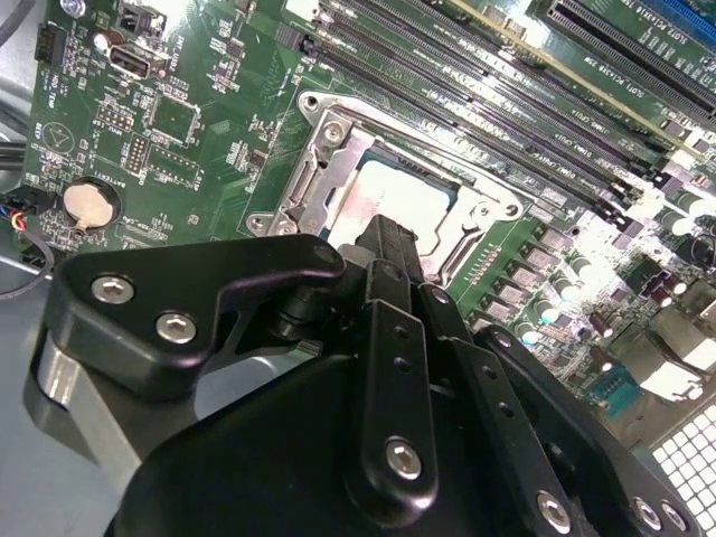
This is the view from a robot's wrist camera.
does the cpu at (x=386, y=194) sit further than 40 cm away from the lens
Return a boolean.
false
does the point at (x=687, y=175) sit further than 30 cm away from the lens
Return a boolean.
false
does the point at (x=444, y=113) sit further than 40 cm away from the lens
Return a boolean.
false
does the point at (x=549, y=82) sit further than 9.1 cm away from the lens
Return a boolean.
true
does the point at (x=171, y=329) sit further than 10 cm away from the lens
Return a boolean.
false
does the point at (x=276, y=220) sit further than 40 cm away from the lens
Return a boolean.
false
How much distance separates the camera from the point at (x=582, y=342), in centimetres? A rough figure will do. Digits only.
23
